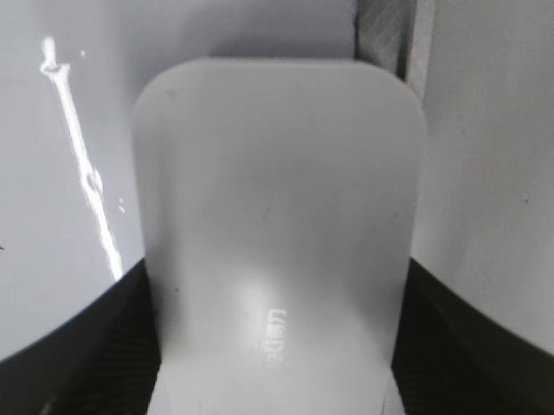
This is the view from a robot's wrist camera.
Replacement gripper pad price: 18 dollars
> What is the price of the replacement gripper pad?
The replacement gripper pad costs 18 dollars.
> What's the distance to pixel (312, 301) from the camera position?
4.1 inches, roughly.
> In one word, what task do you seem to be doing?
Holding
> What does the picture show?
A blurry, pale grey object with rounded corners fills the middle of the view, with dark gripper parts at the bottom corners and grey surfaces behind it.
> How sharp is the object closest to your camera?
It is out of focus, with soft, blurry edges.
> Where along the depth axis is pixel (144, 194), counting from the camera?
About 3.9 inches.
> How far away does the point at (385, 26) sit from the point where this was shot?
4.2 inches from the camera.
